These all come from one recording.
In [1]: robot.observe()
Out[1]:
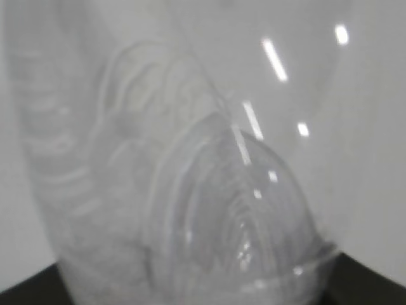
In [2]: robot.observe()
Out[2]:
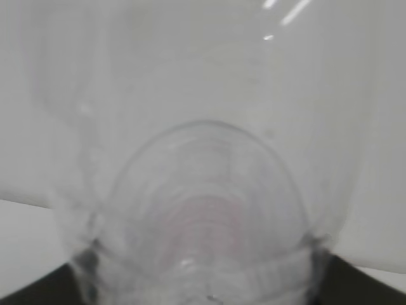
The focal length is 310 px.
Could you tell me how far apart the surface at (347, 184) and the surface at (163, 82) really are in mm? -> 237mm
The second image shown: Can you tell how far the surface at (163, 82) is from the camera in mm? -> 339mm
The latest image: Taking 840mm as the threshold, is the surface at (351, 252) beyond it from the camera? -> no
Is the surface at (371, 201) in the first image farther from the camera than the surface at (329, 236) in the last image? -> no
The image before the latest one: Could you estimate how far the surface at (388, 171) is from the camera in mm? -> 321mm
